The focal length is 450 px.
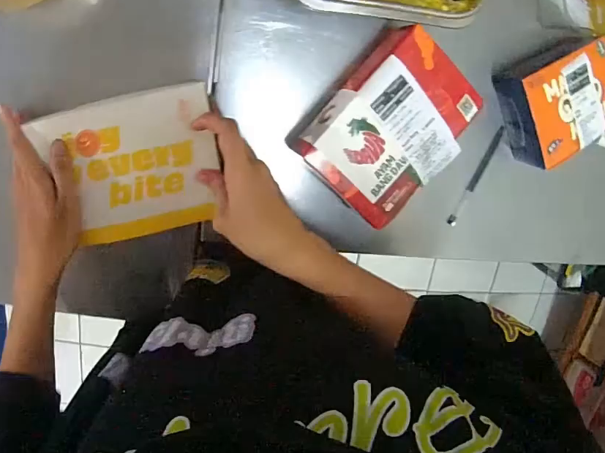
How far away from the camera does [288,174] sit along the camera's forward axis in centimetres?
46.9

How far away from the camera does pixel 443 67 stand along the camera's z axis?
40.6 centimetres

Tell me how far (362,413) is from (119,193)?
0.884 ft

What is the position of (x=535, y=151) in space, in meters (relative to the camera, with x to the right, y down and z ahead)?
(0.278, -0.083, 0.476)

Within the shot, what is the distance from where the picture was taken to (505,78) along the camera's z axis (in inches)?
18.71

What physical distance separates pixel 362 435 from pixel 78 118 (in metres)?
0.330

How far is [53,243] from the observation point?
33.2 centimetres

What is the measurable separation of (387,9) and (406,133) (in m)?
0.117

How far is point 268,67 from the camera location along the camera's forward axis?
432 mm

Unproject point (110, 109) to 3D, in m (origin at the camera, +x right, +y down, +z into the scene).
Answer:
(-0.162, -0.101, 0.352)

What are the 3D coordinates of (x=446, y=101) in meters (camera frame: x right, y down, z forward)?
(0.145, -0.119, 0.416)

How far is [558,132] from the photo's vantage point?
18.03 inches

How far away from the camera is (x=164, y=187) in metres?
0.379

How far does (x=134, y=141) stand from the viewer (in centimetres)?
36.2

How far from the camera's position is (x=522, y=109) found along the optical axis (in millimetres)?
464
